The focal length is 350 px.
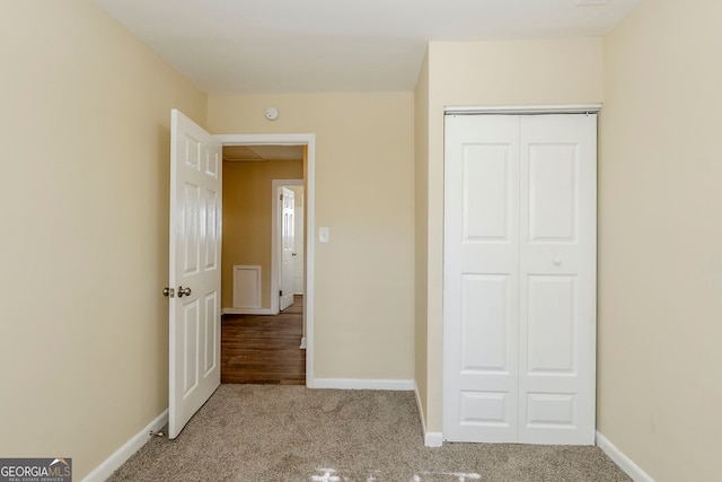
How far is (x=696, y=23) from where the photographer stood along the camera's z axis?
4.80ft

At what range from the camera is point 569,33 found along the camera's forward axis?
2.04 m

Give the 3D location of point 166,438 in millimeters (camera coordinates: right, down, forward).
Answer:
(-1193, 1211, 2160)

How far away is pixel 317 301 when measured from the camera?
2.89 metres

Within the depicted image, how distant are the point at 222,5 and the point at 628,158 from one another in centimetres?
225

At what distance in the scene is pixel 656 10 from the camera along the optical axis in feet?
5.46

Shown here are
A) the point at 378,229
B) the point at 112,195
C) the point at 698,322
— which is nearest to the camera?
the point at 698,322

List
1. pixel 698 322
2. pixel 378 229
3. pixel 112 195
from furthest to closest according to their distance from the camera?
pixel 378 229 > pixel 112 195 > pixel 698 322

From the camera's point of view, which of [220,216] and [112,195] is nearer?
[112,195]

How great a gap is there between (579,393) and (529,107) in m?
1.72

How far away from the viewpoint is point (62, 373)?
1574 millimetres

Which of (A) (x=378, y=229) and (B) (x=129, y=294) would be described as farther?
(A) (x=378, y=229)

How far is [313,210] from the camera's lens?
2.89 m

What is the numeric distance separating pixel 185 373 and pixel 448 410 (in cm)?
169

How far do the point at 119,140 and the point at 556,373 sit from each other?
2.83 meters

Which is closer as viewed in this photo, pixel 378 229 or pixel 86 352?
pixel 86 352

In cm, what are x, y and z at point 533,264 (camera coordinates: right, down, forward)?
(103, 14, 210)

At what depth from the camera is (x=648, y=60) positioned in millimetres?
1723

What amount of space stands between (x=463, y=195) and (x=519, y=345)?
3.15 ft

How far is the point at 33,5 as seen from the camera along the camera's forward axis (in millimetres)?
1431

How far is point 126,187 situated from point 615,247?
2.75 metres

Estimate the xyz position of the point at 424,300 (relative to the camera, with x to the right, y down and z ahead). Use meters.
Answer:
(0.41, 0.39, 2.29)

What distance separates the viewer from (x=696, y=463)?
1467mm
